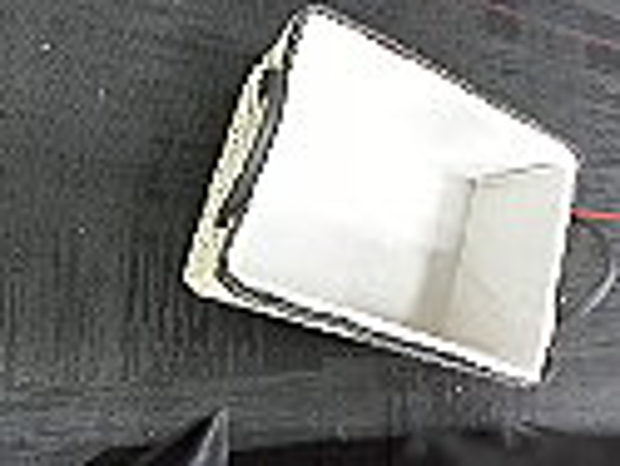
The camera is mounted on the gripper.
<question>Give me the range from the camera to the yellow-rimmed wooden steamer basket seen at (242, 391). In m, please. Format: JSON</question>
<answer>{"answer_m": null}</answer>
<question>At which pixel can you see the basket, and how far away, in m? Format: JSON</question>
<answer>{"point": [394, 200], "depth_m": 0.625}</answer>
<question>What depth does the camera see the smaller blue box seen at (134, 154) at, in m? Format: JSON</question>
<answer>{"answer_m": null}</answer>
